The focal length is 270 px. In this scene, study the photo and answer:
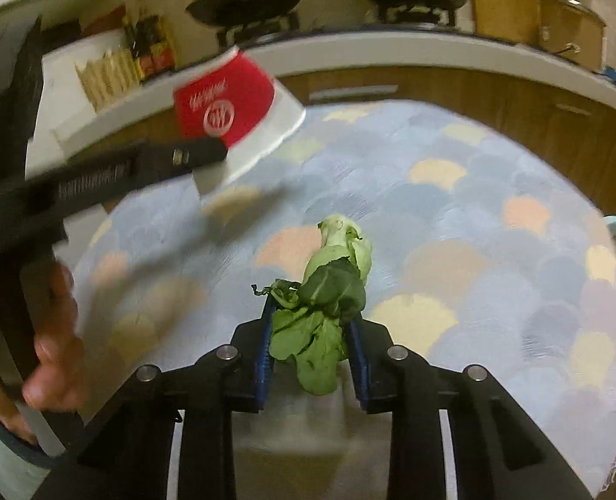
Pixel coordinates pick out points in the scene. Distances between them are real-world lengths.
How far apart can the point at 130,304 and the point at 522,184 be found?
1.198 ft

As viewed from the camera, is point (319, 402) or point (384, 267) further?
point (384, 267)

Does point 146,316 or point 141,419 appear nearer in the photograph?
point 141,419

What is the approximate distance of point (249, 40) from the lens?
1.605 feet

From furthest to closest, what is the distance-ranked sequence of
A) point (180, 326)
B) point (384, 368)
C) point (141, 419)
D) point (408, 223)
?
point (408, 223), point (180, 326), point (384, 368), point (141, 419)

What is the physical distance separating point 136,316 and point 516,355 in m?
0.264

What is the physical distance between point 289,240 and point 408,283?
3.52 inches

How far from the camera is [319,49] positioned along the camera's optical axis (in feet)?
1.030

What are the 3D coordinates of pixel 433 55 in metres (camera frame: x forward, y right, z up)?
(0.298, 0.193, 0.298)

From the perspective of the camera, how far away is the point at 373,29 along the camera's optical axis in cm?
33.7

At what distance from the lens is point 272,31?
50.2 cm

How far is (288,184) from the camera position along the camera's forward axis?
0.240 meters

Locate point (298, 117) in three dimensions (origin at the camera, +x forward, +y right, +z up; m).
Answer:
(0.169, -0.007, 0.091)

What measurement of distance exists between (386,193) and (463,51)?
0.327m

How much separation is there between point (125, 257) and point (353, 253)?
221mm

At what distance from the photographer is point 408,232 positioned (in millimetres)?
182

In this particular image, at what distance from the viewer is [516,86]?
304 millimetres

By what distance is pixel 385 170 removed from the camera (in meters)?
0.230

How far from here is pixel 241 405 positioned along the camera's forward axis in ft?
0.217

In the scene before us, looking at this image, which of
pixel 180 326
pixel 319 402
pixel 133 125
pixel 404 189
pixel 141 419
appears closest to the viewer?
pixel 141 419

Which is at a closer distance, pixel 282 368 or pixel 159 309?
pixel 282 368

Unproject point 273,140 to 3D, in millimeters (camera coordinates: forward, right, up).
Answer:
(164, -23, 71)

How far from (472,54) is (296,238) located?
41.4 centimetres
